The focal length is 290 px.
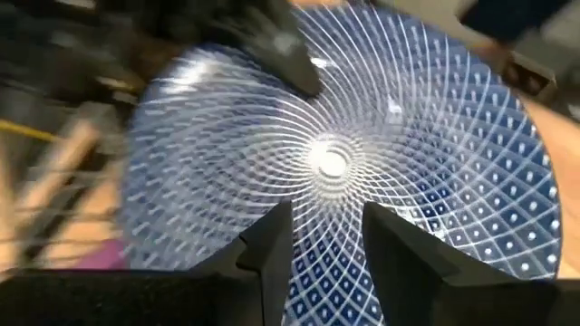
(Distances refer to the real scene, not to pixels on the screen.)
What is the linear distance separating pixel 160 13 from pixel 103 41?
39 millimetres

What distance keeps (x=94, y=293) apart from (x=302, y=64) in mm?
157

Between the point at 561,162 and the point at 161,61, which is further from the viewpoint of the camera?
the point at 561,162

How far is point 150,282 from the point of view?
0.035 m

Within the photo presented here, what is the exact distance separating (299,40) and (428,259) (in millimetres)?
143

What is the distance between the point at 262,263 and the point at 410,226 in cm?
4.5

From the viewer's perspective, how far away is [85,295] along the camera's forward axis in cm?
3.5

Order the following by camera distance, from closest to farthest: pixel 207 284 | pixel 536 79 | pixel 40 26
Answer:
pixel 207 284 < pixel 40 26 < pixel 536 79

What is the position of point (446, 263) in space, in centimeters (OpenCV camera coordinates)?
(3.3, 2.1, 6.2)

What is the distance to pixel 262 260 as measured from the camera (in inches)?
2.50

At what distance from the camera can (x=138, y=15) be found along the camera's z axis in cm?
16.3

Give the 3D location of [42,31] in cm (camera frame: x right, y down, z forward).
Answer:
(-13.2, -7.1, 15.3)

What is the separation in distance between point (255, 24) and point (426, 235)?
0.144 meters

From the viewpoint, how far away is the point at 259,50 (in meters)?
0.164

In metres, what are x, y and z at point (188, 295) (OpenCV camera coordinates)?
(-0.013, 0.016, 0.035)

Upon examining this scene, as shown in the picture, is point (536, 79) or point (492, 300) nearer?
point (492, 300)

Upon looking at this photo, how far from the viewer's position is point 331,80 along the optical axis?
0.190 m

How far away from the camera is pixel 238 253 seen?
6.7 centimetres

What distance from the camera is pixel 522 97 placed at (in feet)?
0.872

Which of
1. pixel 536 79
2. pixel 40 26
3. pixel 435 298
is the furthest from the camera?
pixel 536 79

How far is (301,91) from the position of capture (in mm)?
173

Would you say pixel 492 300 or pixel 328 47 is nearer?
pixel 492 300
